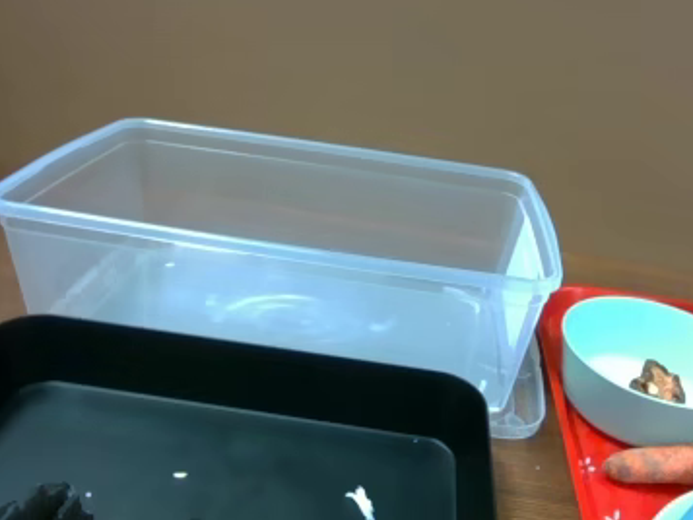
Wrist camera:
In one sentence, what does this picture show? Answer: It shows a clear plastic bin behind a black tray, with a red tray holding a bowl and a carrot-like item on the right.
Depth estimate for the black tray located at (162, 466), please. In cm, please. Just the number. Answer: 32.0
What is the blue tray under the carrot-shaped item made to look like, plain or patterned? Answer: The tray is red, not blue, with small white marks.
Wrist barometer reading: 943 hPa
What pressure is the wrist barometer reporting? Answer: 943 hPa
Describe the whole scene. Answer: A large, empty clear plastic container stands on a wooden surface against a brown background, with a black tray in front of it. To the right, a red tray holds a pale turquoise bowl with a small brown lump inside, an orange carrot-like item, and part of another bowl or dish. A few small white bits and a dark, rough object lie in the black tray.
